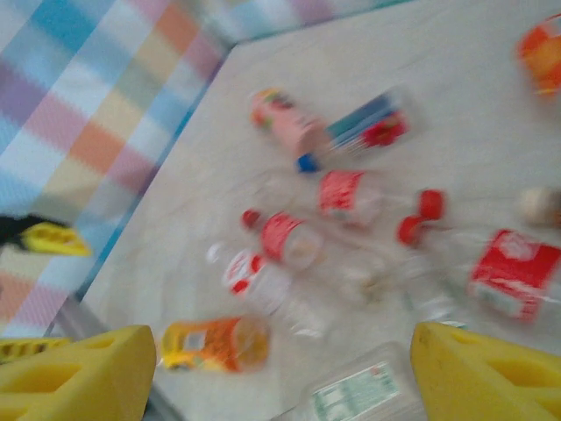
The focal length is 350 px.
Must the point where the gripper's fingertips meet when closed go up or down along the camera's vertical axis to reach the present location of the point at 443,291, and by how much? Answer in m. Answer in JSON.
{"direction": "down", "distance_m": 0.034}

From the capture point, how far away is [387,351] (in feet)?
0.921

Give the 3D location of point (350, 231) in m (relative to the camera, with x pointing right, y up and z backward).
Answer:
(0.089, -0.025, -0.418)

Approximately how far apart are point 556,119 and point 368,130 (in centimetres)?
18.3

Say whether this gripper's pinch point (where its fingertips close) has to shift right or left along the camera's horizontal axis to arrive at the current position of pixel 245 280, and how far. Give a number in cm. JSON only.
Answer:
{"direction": "left", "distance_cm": 3.6}

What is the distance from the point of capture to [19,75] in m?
0.634

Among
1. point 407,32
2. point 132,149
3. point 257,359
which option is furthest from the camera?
point 132,149

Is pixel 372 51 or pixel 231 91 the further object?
pixel 231 91

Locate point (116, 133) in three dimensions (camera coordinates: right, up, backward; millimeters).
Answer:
(-361, 176, -772)

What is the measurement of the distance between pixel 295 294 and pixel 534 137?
0.302 meters

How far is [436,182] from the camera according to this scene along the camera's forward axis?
0.382 meters

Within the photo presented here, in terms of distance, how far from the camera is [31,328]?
2.380 ft

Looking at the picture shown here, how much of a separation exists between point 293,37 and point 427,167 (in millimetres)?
476

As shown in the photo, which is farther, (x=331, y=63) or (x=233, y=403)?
(x=331, y=63)

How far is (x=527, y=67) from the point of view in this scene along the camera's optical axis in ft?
1.114

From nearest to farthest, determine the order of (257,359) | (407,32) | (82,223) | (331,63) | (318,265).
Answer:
1. (257,359)
2. (318,265)
3. (407,32)
4. (331,63)
5. (82,223)

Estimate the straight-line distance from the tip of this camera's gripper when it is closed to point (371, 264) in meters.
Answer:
0.252

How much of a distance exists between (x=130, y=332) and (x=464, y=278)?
0.272 metres

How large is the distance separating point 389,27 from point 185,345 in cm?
56.3

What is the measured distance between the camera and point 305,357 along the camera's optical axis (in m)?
0.375

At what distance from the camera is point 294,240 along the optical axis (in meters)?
0.390

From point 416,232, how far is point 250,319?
0.202 metres

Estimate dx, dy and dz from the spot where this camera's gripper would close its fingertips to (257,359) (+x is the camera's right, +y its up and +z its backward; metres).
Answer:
(-0.023, -0.131, -0.293)

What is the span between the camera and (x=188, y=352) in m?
0.398

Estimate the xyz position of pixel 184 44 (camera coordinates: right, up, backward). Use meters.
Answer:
(-0.228, 0.415, -0.849)

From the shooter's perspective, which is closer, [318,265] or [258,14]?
[318,265]

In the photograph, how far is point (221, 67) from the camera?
0.861 meters
